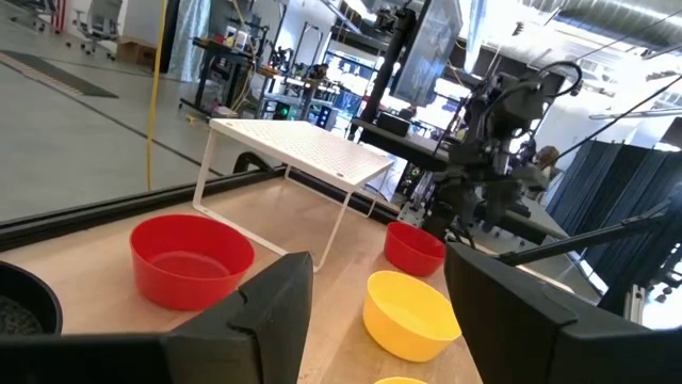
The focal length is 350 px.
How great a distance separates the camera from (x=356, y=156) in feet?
1.94

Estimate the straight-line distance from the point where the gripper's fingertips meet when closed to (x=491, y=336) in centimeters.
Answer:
4.1

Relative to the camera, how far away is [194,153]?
3212 mm

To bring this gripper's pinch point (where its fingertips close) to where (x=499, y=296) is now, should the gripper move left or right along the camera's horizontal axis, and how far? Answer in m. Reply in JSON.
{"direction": "right", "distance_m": 0.024}

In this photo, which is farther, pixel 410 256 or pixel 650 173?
pixel 650 173

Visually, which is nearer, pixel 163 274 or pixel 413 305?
pixel 163 274

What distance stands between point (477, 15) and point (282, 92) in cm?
248.7

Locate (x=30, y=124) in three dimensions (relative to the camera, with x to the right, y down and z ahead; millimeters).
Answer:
(-2258, -514, 2460)

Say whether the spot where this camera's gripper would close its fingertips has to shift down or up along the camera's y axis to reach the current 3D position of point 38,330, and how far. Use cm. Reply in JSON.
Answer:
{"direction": "down", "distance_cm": 7.7}

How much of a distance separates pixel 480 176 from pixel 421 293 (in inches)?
8.63

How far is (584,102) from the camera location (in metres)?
4.33

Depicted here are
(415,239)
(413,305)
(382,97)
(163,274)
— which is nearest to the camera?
(163,274)

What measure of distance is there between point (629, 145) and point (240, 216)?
5.22 m

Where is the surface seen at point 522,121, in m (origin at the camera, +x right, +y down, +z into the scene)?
(0.255, -0.106, 0.489)

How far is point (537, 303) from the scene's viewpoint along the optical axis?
0.07m

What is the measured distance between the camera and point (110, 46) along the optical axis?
4.55 m

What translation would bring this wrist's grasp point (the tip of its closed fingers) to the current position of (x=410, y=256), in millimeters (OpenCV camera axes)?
(98, 79, 448)

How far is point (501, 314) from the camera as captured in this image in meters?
0.07

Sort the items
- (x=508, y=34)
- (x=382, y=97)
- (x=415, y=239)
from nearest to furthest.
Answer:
1. (x=415, y=239)
2. (x=382, y=97)
3. (x=508, y=34)

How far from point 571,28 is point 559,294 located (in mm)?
5276

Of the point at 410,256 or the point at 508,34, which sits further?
the point at 508,34

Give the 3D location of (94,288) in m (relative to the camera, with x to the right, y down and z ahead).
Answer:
(-0.223, 0.083, 0.306)

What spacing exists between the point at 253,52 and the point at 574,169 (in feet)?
15.38

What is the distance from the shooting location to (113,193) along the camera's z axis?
2.04 meters

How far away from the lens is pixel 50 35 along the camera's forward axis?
498.4 cm

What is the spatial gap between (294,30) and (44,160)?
9.783ft

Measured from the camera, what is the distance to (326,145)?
589 mm
